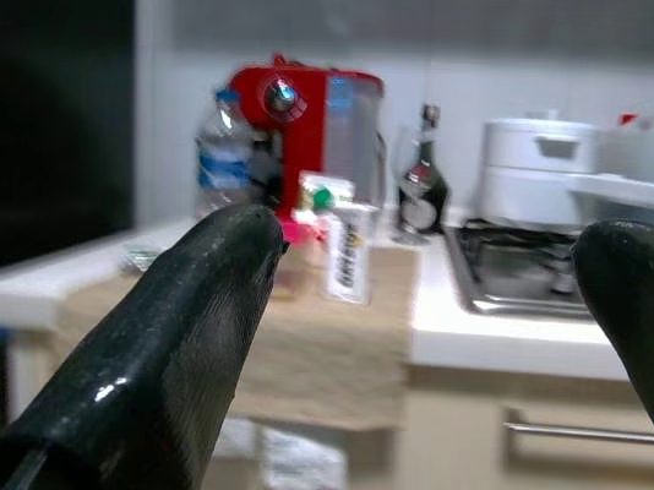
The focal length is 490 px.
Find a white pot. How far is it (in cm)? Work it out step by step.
Location: (518, 143)
Endpoints: (485, 141), (596, 149)
Size in the image = √((596 - 485)² + (149 - 141)²) = 111 px
True size ≈ 17.5 cm
Depth = focal length × true size / size in the image = 490 × 17.5 / 111 = 77.3 cm
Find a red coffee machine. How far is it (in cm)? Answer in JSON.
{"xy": [314, 115], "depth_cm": 78.6}
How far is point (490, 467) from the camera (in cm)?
47.8
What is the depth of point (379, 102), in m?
0.846
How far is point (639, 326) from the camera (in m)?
0.081
